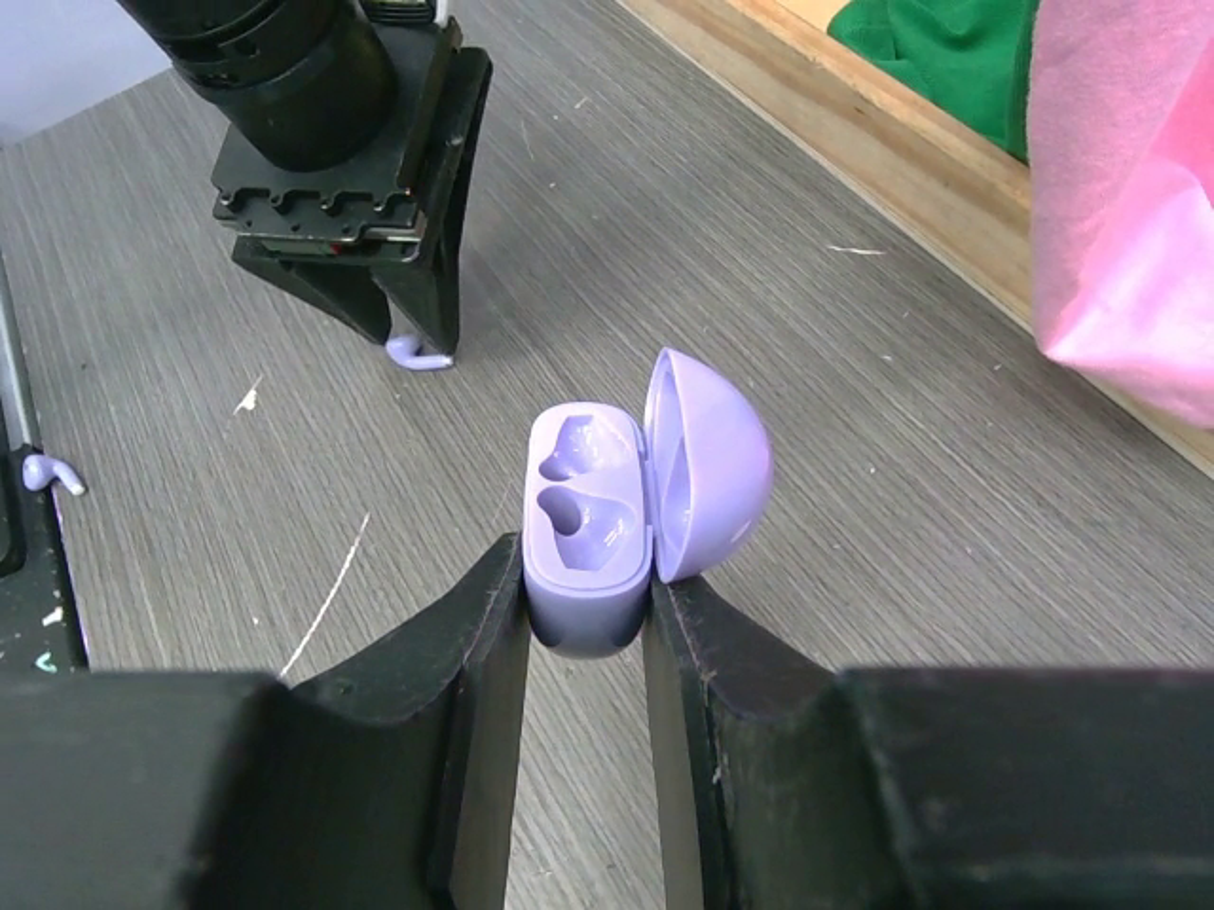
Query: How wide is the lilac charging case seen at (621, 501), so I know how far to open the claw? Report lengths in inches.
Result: 1.7
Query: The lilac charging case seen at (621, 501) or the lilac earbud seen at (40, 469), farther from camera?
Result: lilac earbud
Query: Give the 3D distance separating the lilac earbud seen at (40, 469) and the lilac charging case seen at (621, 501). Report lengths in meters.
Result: 0.334
